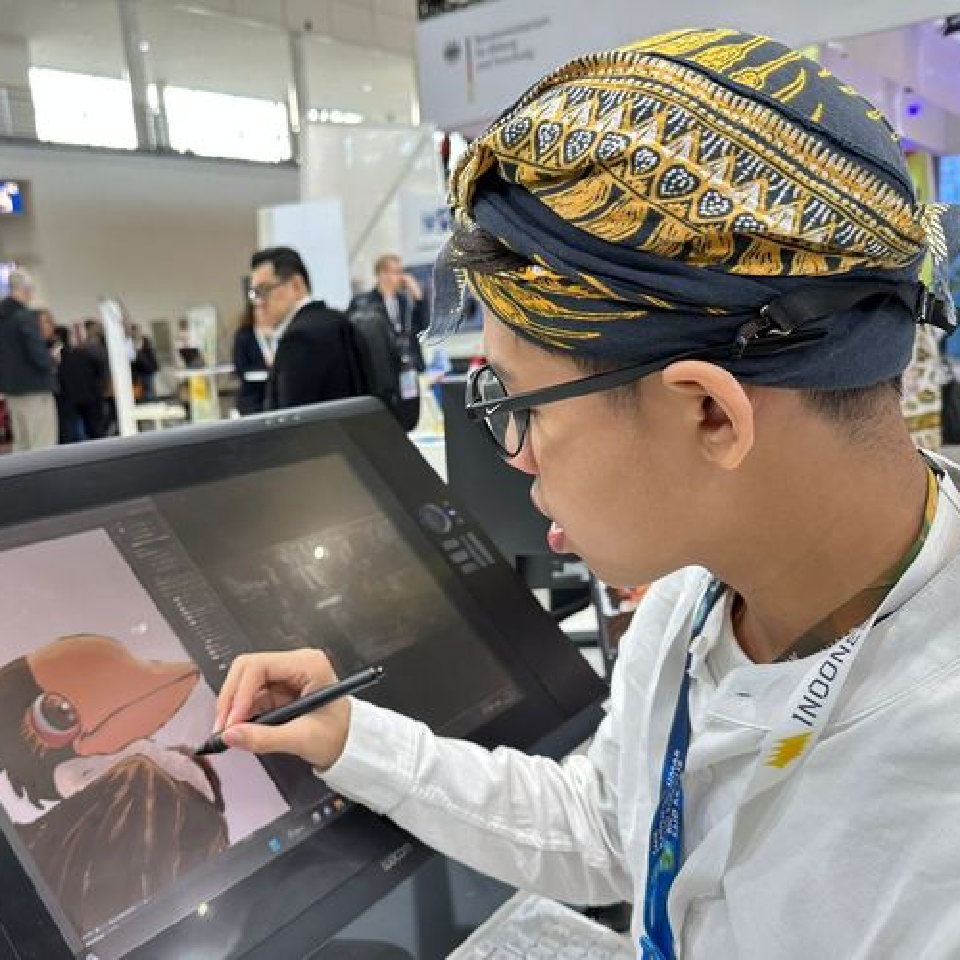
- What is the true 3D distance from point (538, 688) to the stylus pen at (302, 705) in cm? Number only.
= 23.9
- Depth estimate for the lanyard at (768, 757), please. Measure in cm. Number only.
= 64.0
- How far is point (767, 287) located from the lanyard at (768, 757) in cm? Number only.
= 23.5
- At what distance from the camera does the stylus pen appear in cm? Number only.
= 77.7
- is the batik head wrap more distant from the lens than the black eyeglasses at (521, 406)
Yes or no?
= no
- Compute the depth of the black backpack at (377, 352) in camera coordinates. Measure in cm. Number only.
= 311.1
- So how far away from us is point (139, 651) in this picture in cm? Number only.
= 78.5
